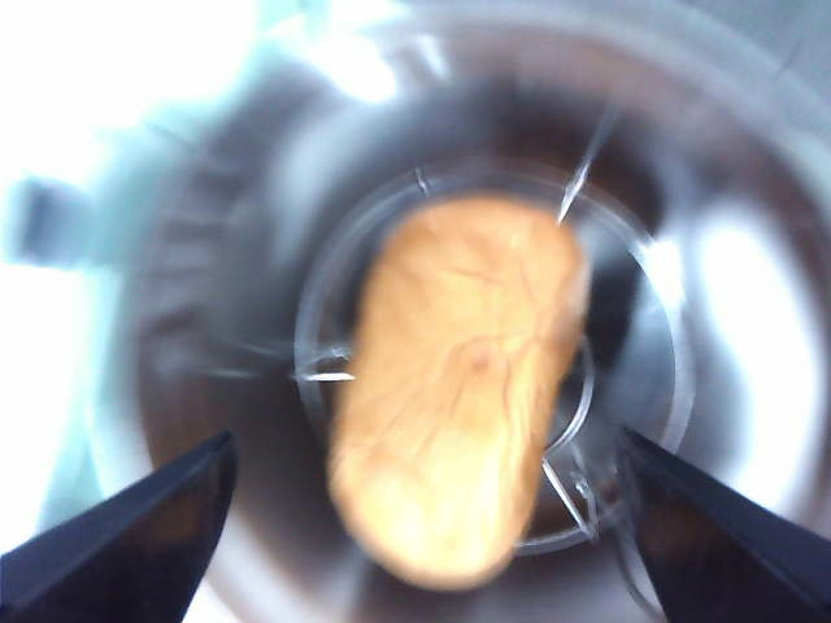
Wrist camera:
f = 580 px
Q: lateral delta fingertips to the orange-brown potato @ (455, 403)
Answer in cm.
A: right: 0.6
